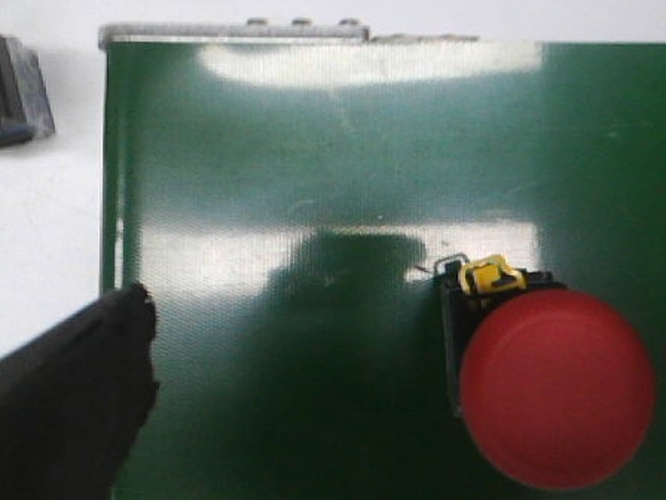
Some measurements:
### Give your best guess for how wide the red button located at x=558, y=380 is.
1.5 in

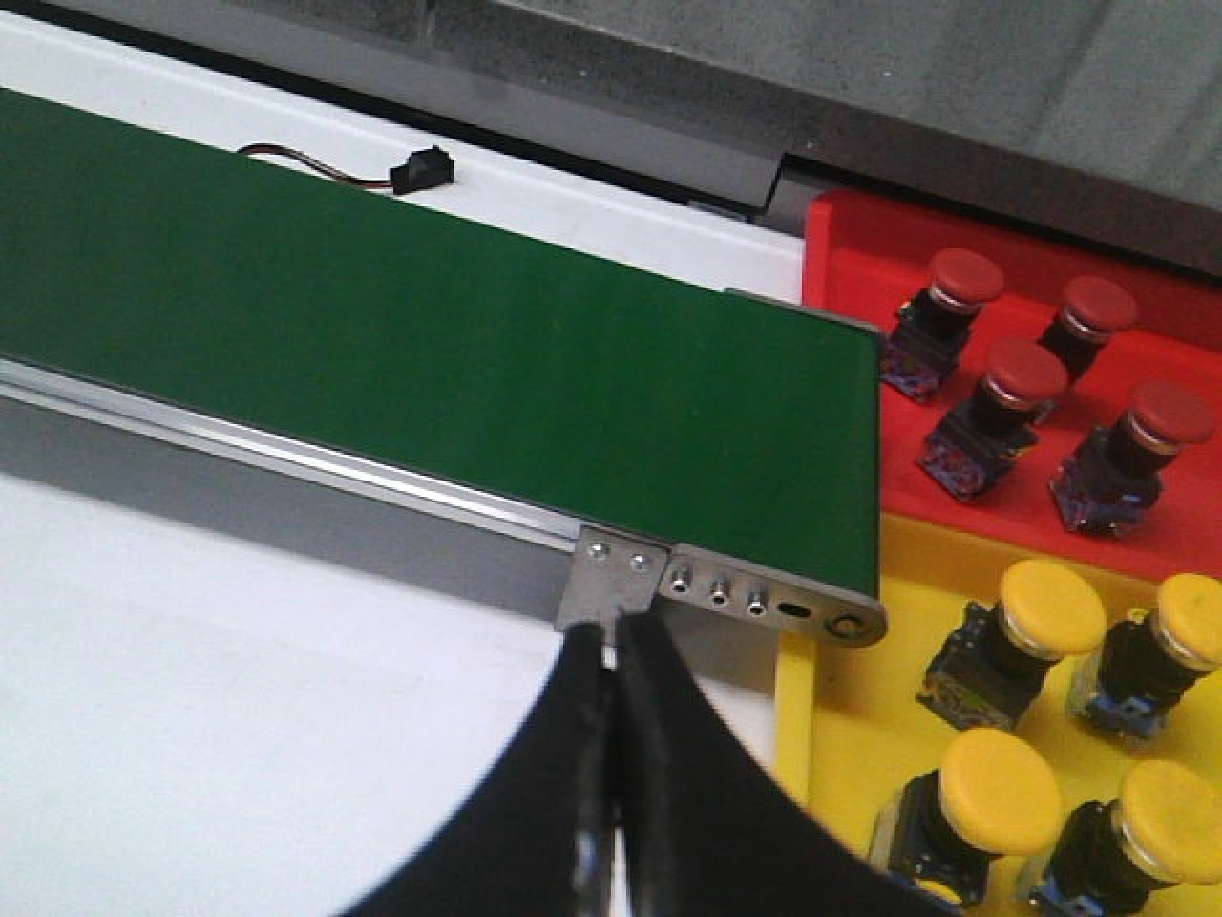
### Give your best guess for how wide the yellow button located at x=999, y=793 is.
1.4 in

